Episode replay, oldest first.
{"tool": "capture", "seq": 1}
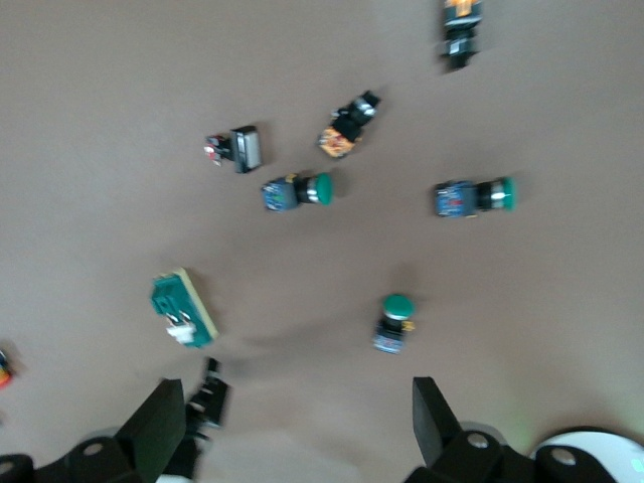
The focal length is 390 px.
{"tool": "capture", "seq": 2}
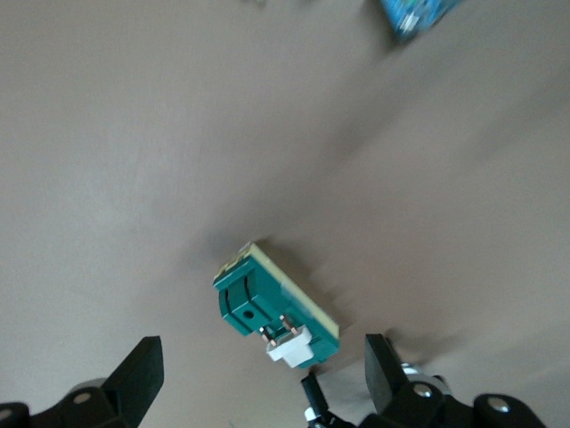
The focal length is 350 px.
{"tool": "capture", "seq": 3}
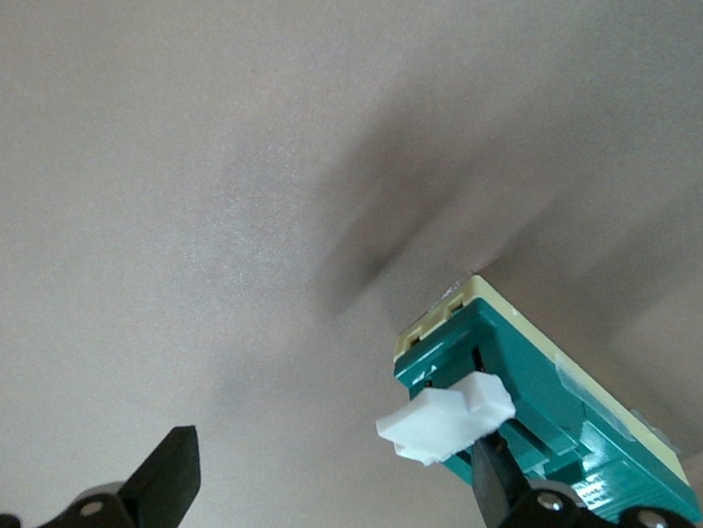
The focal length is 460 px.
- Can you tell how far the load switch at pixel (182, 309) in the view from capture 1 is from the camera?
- 54.9cm
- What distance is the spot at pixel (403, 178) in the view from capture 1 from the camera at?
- 44.8cm
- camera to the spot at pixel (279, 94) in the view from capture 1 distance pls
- 43.5cm
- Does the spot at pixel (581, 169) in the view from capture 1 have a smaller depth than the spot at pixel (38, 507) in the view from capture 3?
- Nope
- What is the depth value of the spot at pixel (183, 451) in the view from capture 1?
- 46.8cm
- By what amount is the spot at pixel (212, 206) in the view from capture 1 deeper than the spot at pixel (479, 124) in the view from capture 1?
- 10.5cm
